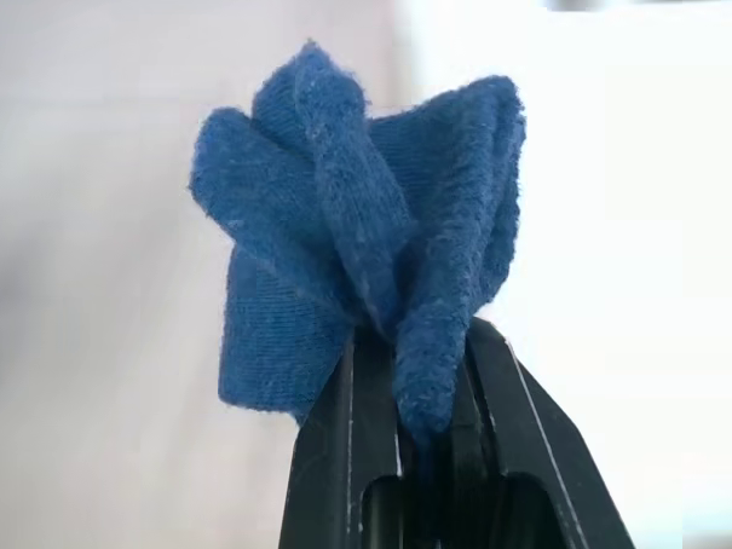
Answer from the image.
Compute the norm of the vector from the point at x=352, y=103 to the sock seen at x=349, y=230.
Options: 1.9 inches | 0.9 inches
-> 0.9 inches
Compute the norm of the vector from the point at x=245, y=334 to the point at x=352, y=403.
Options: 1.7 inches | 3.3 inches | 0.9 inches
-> 1.7 inches
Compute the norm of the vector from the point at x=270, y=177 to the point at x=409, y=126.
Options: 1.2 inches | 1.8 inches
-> 1.2 inches
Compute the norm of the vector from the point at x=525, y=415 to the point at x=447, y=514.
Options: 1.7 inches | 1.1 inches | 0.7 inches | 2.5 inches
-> 0.7 inches
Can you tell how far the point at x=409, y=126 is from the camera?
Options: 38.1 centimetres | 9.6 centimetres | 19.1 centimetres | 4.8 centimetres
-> 9.6 centimetres
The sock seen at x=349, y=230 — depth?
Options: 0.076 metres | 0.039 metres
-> 0.076 metres
